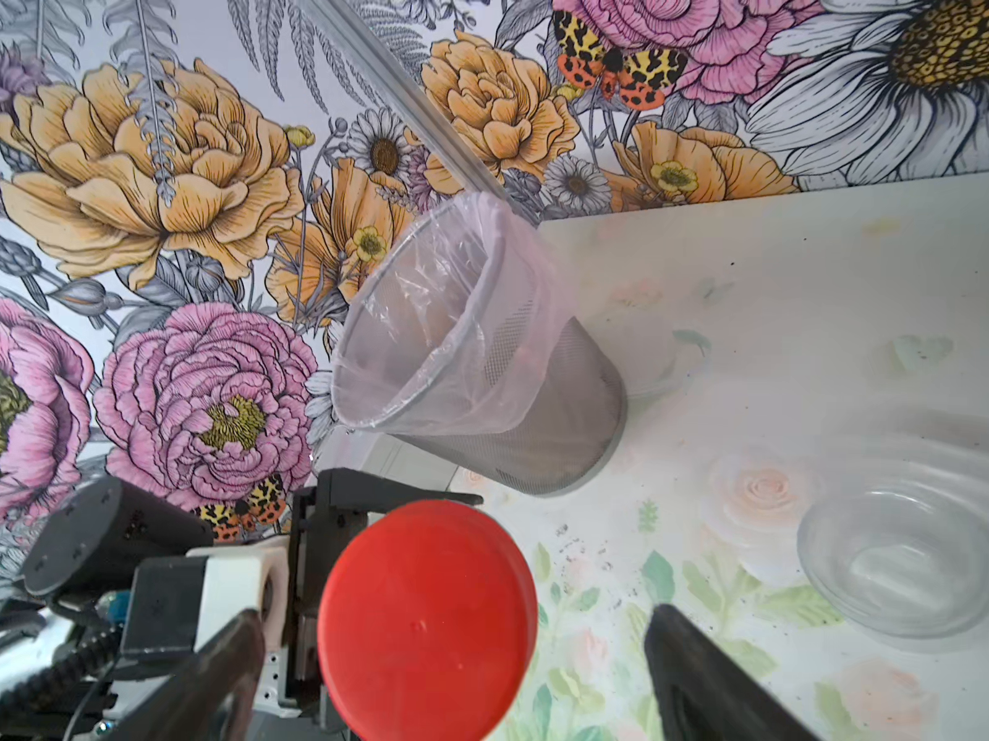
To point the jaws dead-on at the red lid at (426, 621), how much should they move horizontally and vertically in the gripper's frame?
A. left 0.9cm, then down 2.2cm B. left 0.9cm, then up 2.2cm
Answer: A. left 0.9cm, then down 2.2cm
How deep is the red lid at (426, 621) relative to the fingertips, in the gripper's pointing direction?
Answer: 1.6cm.
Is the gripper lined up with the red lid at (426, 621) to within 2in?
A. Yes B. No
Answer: A. Yes
